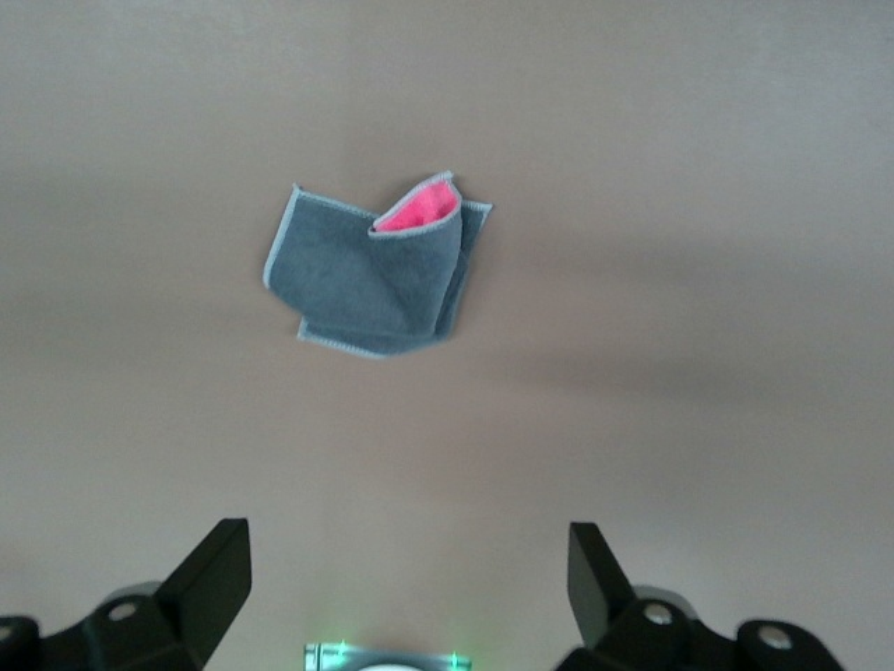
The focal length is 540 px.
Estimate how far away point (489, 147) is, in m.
0.42
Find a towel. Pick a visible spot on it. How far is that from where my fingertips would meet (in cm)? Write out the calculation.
Where the fingertips would meet: at (414, 534), depth ≈ 16.4 cm
Towel: at (373, 283), depth ≈ 44.4 cm
Forward = object depth - fingertip depth = 44.4 - 16.4 = 28.0 cm
Right of the fingertips ≈ -5.2 cm
Down from the fingertips ≈ -10.4 cm
Straight-line distance = sqrt(forward^2 + right^2 + down^2) = sqrt(28.0^2 + (-5.2)^2 + (-10.4)^2) = 30.3 cm
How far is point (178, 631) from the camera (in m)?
0.11
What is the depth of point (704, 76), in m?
0.40
